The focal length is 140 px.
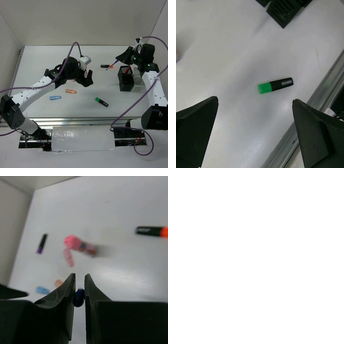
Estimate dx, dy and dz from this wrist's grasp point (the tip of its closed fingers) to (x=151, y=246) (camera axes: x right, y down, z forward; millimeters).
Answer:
(190, -56, 225)

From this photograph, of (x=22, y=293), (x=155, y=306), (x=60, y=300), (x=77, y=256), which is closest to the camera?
(x=155, y=306)

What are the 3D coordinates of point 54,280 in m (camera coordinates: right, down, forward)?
(-0.131, 0.089, 0.609)

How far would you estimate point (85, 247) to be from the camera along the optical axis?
423mm

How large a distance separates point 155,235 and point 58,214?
1.543ft

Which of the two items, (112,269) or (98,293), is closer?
(98,293)

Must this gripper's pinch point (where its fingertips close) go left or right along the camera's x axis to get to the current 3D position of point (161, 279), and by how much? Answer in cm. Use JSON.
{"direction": "right", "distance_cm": 20.0}

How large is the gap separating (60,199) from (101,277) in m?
0.466

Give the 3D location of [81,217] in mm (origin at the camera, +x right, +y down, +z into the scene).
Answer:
(-9, -176, 567)

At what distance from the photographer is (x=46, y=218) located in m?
0.740

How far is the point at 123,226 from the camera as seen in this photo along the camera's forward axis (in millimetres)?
440

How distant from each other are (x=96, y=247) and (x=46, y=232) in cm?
34.3

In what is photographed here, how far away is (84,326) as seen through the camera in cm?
46.7

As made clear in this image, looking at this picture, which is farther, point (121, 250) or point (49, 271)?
point (49, 271)

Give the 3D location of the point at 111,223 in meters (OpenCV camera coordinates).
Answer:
(0.093, -0.126, 0.470)

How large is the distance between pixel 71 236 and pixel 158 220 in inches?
9.64

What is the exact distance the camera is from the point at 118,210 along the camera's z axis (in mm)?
460

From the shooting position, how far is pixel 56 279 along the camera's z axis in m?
0.599

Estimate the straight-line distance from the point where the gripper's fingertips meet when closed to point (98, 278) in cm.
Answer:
32.4

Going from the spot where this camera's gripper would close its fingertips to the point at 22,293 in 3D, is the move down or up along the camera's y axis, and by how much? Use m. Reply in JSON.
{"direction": "down", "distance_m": 0.060}

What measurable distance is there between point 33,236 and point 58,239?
0.237 metres

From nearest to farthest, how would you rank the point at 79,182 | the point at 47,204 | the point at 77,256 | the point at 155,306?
the point at 155,306 < the point at 77,256 < the point at 79,182 < the point at 47,204

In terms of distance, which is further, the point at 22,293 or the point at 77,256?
the point at 77,256

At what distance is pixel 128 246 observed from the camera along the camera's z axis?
0.416 metres

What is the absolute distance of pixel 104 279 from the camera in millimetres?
450

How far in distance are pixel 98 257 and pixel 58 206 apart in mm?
374

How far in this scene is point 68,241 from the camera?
39.4 cm
